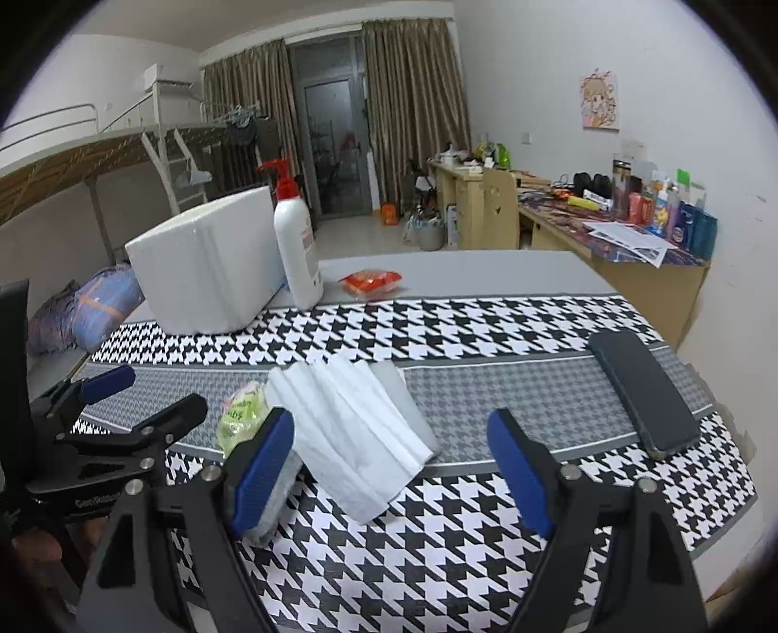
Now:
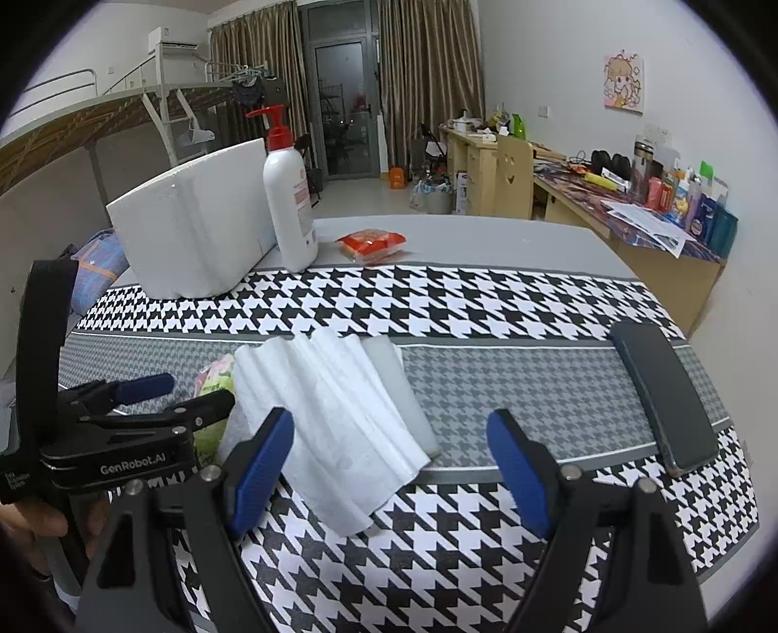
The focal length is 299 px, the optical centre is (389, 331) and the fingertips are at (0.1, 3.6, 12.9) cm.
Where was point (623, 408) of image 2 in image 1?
[603, 406]
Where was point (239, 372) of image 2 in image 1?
[273, 391]
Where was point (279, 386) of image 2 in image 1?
[307, 401]
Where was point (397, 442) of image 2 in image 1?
[406, 442]
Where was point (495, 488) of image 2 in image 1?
[490, 477]
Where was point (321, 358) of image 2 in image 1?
[337, 377]
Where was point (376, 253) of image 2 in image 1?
[376, 290]
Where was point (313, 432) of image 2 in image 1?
[337, 439]
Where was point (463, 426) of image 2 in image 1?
[460, 430]
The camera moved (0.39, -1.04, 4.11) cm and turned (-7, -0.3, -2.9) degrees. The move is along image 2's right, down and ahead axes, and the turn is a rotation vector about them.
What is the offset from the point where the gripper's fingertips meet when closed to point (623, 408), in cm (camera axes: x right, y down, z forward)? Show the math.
Match in image 1: (603, 406)
Lens distortion: noticeable, but triangulation still works here
With the camera's turn undone = (603, 406) rotated by (7, 0.3, 2.9) degrees = (597, 379)
Shift in y = 379 - 408 = -29 px
Pixels from centre = 379 - 331 = 48 px
Depth = (focal length * move down - pixels from centre * move ahead) / shift = (299 * (-1.04) - 48 * 4.11) / (-29) = (-310.96 - 197.28) / (-29) = -508.24 / (-29) = 17.5 cm
Right of the camera ≈ 18.4 cm
Down from the camera ≈ 6.0 cm
From the fingertips = (right, down, depth) - fingertips = (18.4, 6.0, 17.5) - (0.1, 3.6, 12.9) = (18.3, 2.4, 4.6) cm
Between the fingers? no
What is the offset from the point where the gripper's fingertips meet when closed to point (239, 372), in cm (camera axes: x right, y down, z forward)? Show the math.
Match in image 1: (273, 391)
Lens distortion: too large to triangulate
Estimated depth ≈ 14.8 cm
Right of the camera ≈ -8.2 cm
Down from the camera ≈ 2.2 cm
From the fingertips = (right, down, depth) - fingertips = (-8.2, 2.2, 14.8) - (0.1, 3.6, 12.9) = (-8.3, -1.4, 1.9) cm
Between the fingers? no
